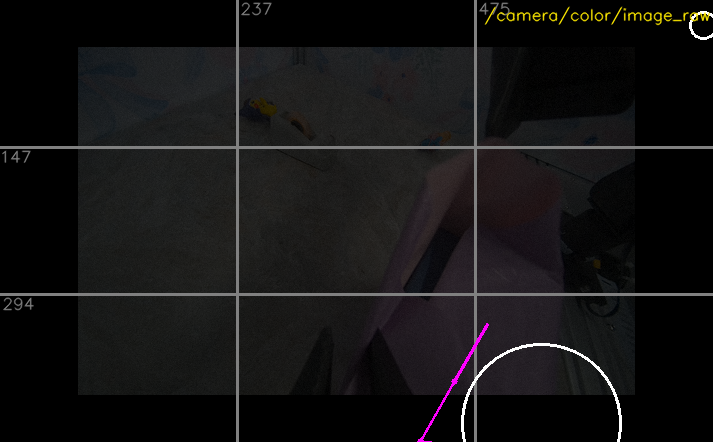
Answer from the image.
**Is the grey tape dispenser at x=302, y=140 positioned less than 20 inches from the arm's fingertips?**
Yep.

